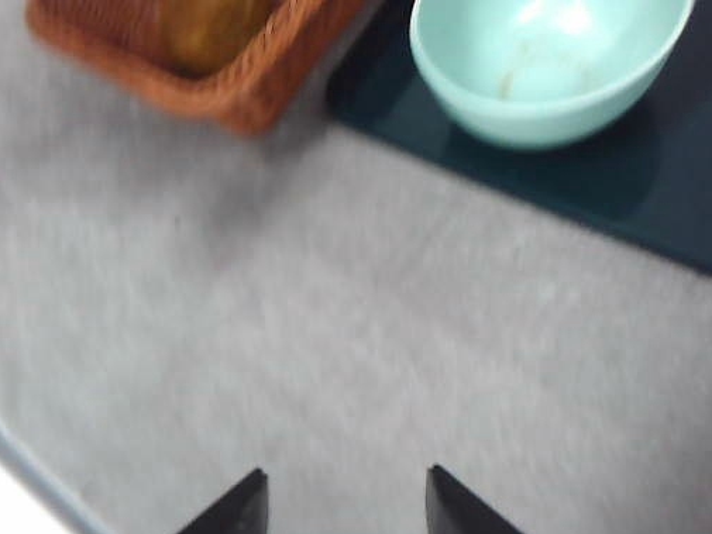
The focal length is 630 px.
How far forward along the gripper's axis does the bowl at 528,73 sit relative to the gripper's fingertips?
Answer: It's 259mm.
How far forward along the gripper's axis does the basket at 71,27 sit relative to the gripper's fingertips?
Answer: It's 351mm.
How far forward along the gripper's axis does the brown oval fruit at 206,34 sit relative to the gripper's fingertips?
Answer: It's 316mm.
Is the bowl at 528,73 to the gripper's left or to its right?
Answer: Right, as far as I can tell.
sideways move needed to align with the brown oval fruit at 206,34?
Answer: Best guess: 82mm to the left.
I need to point straight at the basket at 71,27. How much left/right, how much up/down?
Answer: 176mm to the left and 109mm up.
From the wrist camera's point of view, how high or low is the brown oval fruit at 206,34 relative to the gripper's aim?
Answer: A correction of 102mm up.
